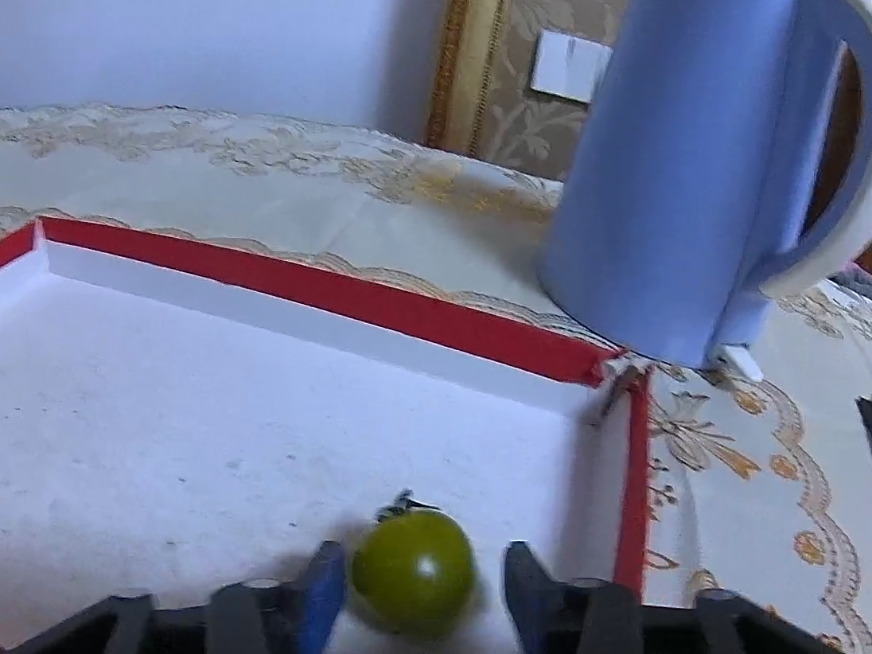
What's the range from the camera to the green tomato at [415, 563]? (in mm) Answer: 150 millimetres
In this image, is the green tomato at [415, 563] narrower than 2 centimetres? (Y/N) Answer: N
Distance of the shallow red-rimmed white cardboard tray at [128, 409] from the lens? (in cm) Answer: 21.6 centimetres
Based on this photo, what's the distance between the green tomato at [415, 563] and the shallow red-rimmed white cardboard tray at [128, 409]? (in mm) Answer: 139 millimetres
